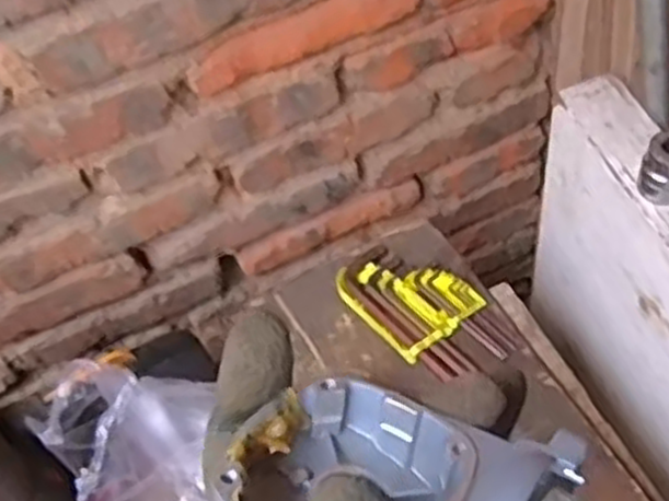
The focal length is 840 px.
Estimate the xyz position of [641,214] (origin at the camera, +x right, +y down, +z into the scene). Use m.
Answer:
(0.236, -0.028, 0.631)

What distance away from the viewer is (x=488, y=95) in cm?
91.8

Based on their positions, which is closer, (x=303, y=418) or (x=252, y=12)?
(x=303, y=418)

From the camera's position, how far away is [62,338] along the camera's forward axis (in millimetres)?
935

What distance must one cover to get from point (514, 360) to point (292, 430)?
452 millimetres

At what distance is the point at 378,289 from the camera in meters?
0.76

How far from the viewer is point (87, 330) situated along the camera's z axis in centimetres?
94.5

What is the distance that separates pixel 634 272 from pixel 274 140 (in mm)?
377

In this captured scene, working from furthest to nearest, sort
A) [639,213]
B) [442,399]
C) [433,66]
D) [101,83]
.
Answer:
1. [433,66]
2. [101,83]
3. [639,213]
4. [442,399]

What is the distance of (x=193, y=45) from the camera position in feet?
2.43

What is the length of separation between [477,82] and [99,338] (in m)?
0.50

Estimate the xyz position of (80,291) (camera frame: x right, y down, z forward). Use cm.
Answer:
(-25.7, 4.4, 90.2)

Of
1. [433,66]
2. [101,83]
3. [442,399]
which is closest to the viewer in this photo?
[442,399]

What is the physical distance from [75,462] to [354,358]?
237 millimetres

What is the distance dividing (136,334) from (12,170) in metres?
0.27

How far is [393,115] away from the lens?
2.923 ft

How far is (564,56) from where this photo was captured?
92.0 cm

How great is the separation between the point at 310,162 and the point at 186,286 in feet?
0.66

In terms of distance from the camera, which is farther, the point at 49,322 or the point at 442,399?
the point at 49,322

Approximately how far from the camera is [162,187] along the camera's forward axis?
846 mm

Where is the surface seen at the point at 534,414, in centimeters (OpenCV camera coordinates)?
(16.1, 13.1, 65.6)

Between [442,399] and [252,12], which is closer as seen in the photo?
[442,399]

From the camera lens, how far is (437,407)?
0.27m
